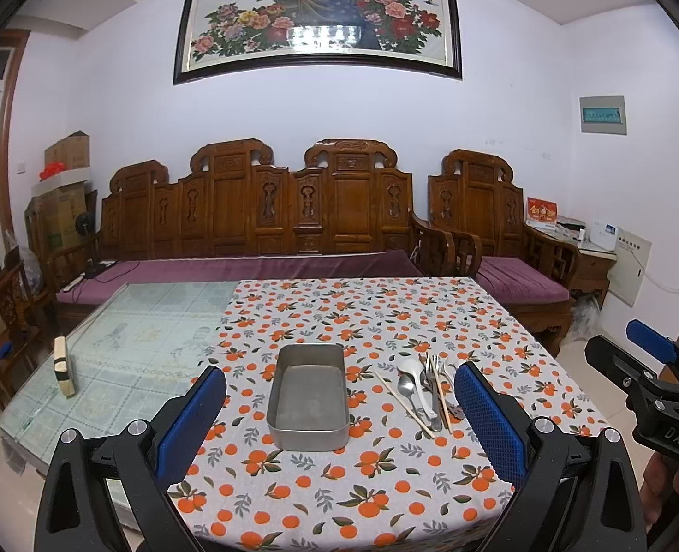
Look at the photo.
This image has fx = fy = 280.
depth of the carved wooden bench near (294, 222)
[inches] Use a full sentence.
Answer:
The carved wooden bench near (294, 222) has a depth from the camera of 61 in.
depth of the empty rectangular metal tray near (308, 402)
[inches] Use a full sentence.
Answer:
The empty rectangular metal tray near (308, 402) has a depth from the camera of 18 in.
depth of the orange-patterned tablecloth near (341, 489)
[inches] Use a full sentence.
Answer:
The orange-patterned tablecloth near (341, 489) has a depth from the camera of 12 in.
depth of the surface at (475, 464)
[inches] Use a full sentence.
Answer:
The surface at (475, 464) has a depth from the camera of 13 in.
depth of the surface at (97, 295)
[inches] Use a full sentence.
Answer:
The surface at (97, 295) has a depth from the camera of 41 in.
depth of the surface at (221, 357)
[inches] Use a full sentence.
Answer:
The surface at (221, 357) has a depth from the camera of 22 in.
